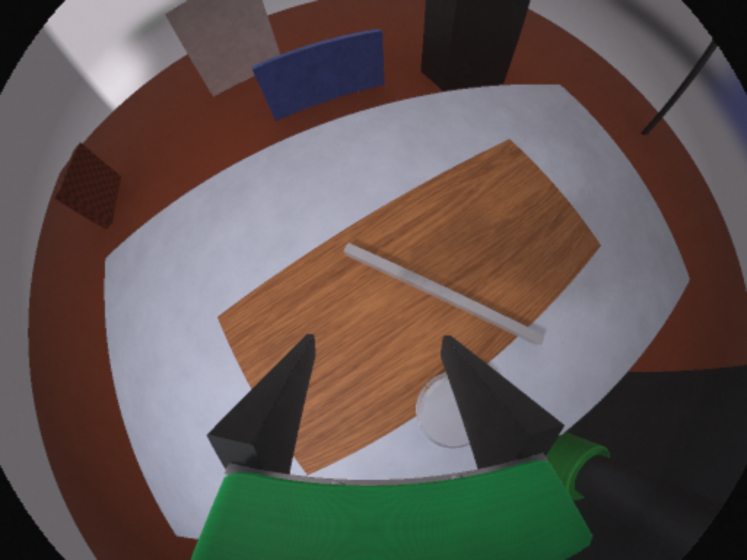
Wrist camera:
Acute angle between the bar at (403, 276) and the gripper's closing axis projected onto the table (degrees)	26
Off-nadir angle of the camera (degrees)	15
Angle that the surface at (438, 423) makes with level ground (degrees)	0
